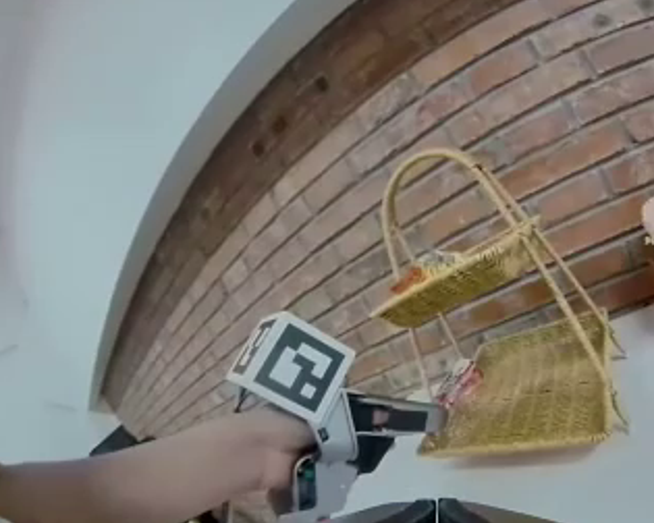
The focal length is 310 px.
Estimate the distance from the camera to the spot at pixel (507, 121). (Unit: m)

0.438m

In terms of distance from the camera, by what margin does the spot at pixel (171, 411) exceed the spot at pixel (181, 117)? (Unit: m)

0.782m

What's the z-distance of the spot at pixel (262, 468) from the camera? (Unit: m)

0.220m

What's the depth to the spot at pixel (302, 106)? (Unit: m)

0.644m

